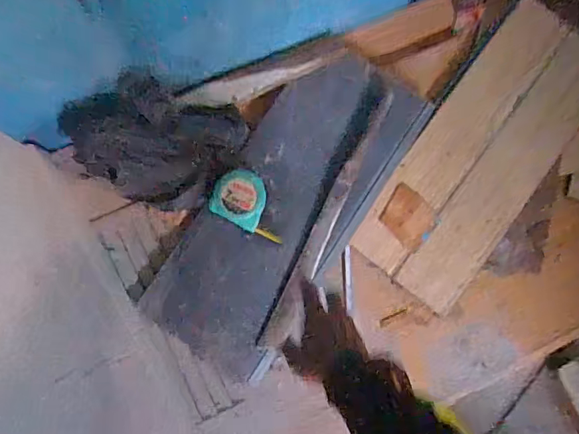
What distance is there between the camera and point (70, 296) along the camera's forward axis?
1.648ft

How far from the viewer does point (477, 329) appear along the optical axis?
0.746 m

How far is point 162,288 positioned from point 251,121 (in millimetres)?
282

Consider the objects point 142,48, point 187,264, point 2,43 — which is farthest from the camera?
point 187,264

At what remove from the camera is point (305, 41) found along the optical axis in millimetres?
718

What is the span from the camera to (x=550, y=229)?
2.396ft

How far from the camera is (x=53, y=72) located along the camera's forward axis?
57.0cm

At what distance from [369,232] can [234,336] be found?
0.255 m

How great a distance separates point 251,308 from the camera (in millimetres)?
718

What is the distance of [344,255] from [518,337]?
307mm

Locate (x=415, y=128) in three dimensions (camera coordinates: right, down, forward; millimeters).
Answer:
(196, -137, 745)

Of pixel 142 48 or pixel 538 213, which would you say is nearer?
pixel 142 48

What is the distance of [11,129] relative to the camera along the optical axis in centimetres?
54.9

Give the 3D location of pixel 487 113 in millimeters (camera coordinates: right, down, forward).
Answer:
(303, -158, 737)

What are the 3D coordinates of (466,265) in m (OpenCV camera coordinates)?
(0.271, 0.075, 0.737)

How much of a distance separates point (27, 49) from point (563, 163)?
746 mm

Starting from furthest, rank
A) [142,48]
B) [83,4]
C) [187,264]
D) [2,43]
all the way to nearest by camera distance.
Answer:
[187,264], [142,48], [83,4], [2,43]

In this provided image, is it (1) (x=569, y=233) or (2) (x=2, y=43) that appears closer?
(2) (x=2, y=43)

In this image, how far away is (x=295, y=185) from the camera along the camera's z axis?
0.718 meters

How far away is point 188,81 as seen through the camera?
2.243 ft

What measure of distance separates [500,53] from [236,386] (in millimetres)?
639

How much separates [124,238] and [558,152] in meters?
0.660

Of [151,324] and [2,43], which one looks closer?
[2,43]
